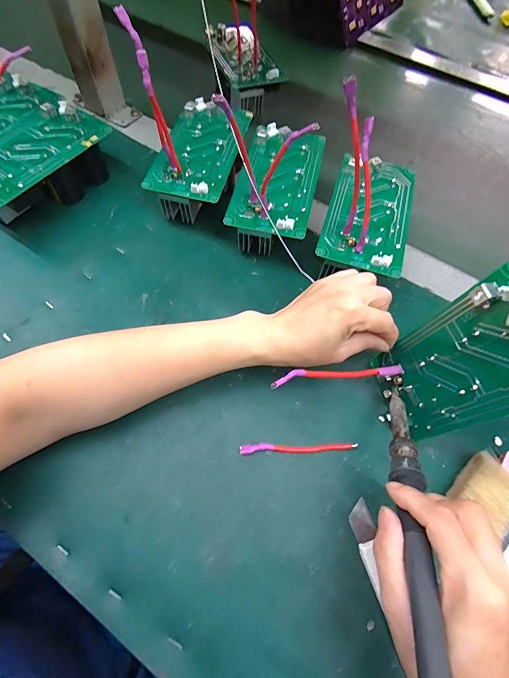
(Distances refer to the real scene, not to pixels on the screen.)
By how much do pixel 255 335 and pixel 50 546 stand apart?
0.214m

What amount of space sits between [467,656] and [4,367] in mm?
300

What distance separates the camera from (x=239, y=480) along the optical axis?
26.9cm

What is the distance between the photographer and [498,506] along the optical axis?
24.6cm

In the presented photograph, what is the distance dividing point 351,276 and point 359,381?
0.102 meters

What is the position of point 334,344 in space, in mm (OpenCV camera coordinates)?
(60, 4, 247)

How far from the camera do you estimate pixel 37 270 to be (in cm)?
34.6

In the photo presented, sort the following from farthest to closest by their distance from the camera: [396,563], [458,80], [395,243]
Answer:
[458,80]
[395,243]
[396,563]

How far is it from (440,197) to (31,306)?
0.523m

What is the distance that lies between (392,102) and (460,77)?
18.2 cm

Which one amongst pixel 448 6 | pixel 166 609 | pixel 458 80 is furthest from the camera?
pixel 448 6

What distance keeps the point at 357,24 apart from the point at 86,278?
0.666 metres

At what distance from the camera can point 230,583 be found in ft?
0.785

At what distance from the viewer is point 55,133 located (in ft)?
1.183

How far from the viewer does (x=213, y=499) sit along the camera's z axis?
263 millimetres

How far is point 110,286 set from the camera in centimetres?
34.4

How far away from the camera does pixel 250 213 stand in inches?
12.84

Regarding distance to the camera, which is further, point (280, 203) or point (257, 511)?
point (280, 203)

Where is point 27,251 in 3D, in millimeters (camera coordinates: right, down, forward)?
(-242, -93, 355)

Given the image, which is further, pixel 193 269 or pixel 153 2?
pixel 153 2

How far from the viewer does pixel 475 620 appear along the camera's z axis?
0.150 m

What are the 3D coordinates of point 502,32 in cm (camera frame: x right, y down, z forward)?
(49.6, -61.2, 66.4)

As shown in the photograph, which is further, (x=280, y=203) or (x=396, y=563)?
(x=280, y=203)
